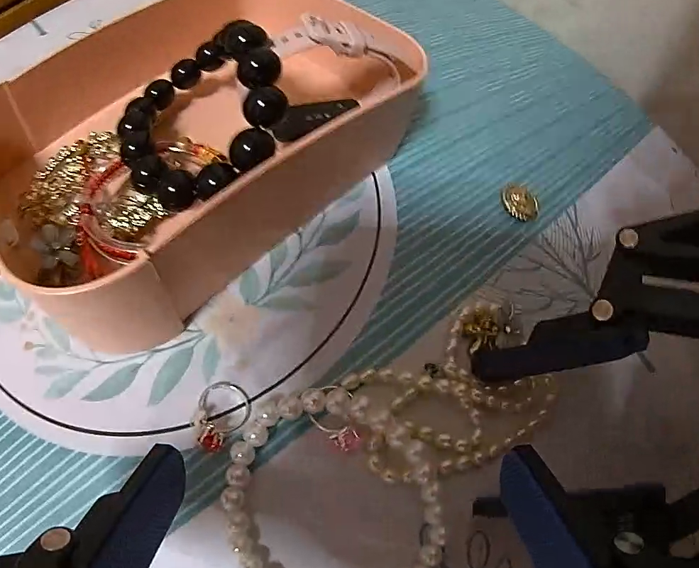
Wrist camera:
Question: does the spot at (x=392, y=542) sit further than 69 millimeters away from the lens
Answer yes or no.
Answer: Yes.

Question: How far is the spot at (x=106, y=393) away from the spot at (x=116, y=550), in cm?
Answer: My estimate is 7.2 centimeters.

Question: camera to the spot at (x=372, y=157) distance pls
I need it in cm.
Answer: Roughly 17.2 centimeters from the viewpoint.

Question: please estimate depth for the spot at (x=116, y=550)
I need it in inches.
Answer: Somewhere near 2.6 inches.

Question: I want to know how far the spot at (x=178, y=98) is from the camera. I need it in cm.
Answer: Looks like 19.2 centimeters.

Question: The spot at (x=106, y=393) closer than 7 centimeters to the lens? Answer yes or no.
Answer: No.

